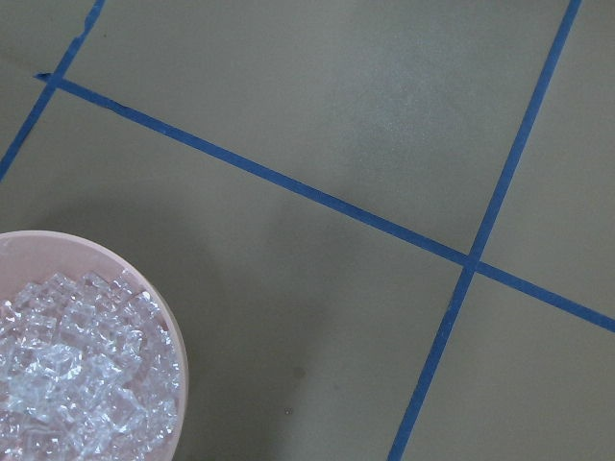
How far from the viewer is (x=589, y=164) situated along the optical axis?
0.389m

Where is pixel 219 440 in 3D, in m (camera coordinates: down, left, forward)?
(0.167, 0.070, 0.350)

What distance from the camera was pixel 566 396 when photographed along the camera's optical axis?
358 mm

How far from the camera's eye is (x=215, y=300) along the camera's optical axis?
0.368 m

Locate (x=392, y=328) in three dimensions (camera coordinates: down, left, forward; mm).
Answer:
(82, -69, 365)

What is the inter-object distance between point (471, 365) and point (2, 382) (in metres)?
0.352

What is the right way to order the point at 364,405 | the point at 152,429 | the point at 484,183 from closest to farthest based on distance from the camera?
the point at 152,429 → the point at 364,405 → the point at 484,183

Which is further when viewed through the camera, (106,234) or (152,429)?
(106,234)

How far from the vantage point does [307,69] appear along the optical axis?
0.403m

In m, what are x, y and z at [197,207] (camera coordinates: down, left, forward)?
(-0.018, 0.095, 0.381)

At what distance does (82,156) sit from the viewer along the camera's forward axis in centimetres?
38.8

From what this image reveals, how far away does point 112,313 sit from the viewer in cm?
33.2

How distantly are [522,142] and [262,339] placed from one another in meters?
0.282

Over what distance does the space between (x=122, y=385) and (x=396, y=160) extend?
28.1 cm

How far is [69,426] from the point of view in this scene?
12.32 inches

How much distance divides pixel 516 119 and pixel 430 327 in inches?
7.90

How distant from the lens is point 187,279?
14.60 inches

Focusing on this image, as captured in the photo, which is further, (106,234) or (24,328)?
(106,234)

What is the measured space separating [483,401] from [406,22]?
0.338 m

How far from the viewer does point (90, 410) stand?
0.315m

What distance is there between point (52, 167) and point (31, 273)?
4.06 inches

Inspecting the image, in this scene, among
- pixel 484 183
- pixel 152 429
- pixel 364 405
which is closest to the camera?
pixel 152 429

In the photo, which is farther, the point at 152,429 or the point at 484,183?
the point at 484,183
